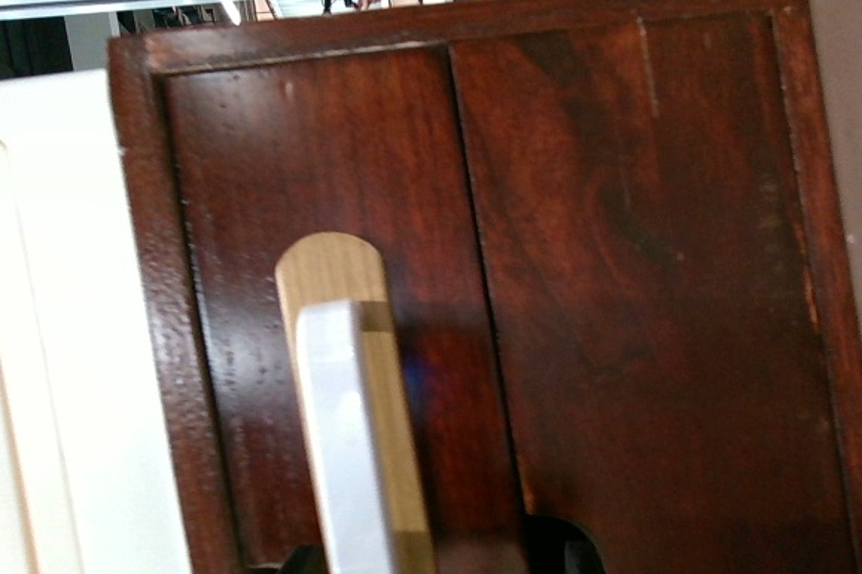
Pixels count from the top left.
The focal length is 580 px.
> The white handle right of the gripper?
Nope.
